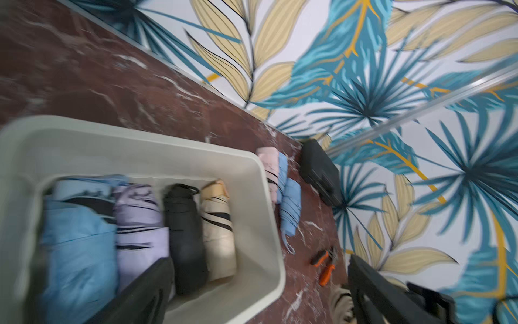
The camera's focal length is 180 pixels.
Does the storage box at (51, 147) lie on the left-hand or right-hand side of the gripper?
left

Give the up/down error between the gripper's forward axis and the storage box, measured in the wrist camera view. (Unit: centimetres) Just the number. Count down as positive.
-2.0

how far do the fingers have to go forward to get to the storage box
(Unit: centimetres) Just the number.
10.0

